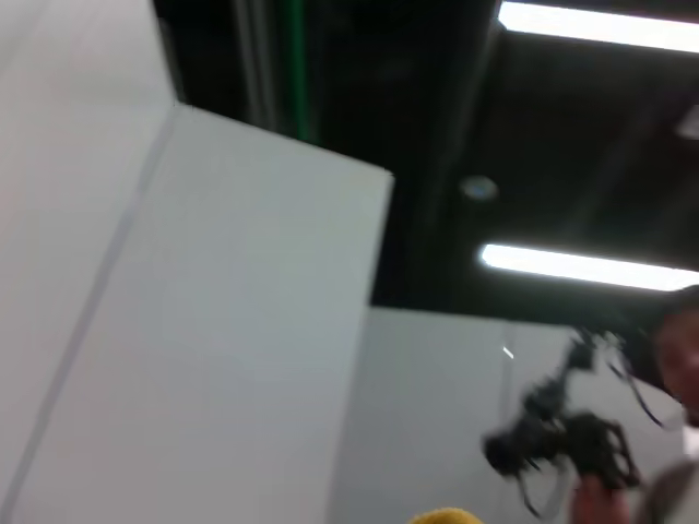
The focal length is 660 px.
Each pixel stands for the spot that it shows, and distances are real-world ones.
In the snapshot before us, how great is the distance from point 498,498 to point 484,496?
0.095 feet

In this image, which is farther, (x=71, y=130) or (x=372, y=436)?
(x=372, y=436)

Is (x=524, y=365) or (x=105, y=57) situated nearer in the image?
(x=105, y=57)

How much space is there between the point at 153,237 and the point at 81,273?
126mm

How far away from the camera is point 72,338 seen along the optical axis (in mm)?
836

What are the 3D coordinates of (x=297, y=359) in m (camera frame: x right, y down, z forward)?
(-0.062, 0.131, 0.915)

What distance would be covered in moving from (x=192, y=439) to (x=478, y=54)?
203.4 cm

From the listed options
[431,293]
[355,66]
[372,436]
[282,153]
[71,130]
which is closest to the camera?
[71,130]

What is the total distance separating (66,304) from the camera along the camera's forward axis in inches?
32.25

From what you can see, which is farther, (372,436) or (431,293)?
(431,293)

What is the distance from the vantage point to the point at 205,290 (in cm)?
92.6

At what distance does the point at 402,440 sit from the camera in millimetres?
1486

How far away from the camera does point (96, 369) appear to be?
84.2 cm

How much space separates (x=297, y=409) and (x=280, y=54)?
172.4 cm

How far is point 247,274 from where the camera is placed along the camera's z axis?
953 mm

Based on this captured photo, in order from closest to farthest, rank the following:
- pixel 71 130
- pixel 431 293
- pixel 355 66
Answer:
pixel 71 130, pixel 355 66, pixel 431 293

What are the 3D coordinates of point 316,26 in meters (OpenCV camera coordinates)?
(-0.093, -0.853, 2.391)

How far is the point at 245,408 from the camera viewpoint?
2.849 ft

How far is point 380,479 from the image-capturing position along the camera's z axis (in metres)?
1.442

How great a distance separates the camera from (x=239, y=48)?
2.226m

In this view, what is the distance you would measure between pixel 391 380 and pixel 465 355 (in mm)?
188

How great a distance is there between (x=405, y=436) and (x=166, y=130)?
858 mm

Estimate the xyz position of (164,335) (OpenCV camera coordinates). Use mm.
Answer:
(-236, 94, 884)
